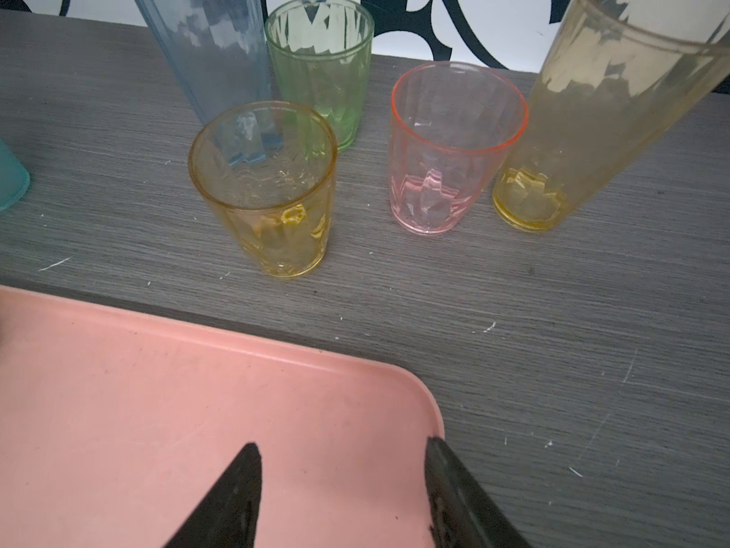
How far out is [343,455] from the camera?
0.18 m

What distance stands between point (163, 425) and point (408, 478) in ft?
0.50

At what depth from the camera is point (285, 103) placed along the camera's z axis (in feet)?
0.63

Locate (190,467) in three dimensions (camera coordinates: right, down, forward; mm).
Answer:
(-104, 107, 174)

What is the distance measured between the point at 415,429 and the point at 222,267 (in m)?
0.18

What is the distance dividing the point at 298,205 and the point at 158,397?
15.0 cm

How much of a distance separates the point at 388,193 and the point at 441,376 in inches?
6.10

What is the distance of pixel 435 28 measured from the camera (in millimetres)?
389

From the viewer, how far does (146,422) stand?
183 mm

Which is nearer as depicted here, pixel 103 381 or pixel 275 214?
pixel 275 214

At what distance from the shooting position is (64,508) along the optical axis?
0.16 m

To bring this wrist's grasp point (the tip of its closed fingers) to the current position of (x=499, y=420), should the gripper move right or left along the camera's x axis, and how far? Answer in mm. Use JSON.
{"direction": "right", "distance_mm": 92}

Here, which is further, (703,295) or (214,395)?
(703,295)

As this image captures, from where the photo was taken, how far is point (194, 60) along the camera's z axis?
0.21 m

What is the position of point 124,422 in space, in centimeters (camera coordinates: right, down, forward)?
(-15.2, 8.8, 18.2)

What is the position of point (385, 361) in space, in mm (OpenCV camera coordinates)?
(13, 57, 212)

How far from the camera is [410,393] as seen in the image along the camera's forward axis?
19.9 centimetres

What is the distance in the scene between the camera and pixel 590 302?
240mm

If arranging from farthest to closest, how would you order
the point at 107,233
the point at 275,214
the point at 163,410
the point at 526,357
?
1. the point at 107,233
2. the point at 526,357
3. the point at 163,410
4. the point at 275,214

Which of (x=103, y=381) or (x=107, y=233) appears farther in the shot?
(x=107, y=233)

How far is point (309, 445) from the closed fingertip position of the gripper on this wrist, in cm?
10.4

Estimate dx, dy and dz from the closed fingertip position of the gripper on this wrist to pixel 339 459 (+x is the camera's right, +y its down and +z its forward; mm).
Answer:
(-8, 53, 87)

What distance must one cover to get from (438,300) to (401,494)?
0.12m

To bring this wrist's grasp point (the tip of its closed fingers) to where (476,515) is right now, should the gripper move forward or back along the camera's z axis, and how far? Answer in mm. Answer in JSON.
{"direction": "back", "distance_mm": 28}

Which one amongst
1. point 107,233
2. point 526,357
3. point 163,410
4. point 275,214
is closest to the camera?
point 275,214

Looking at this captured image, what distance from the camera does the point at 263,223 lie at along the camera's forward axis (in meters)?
0.17

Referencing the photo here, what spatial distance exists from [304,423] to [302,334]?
0.182ft
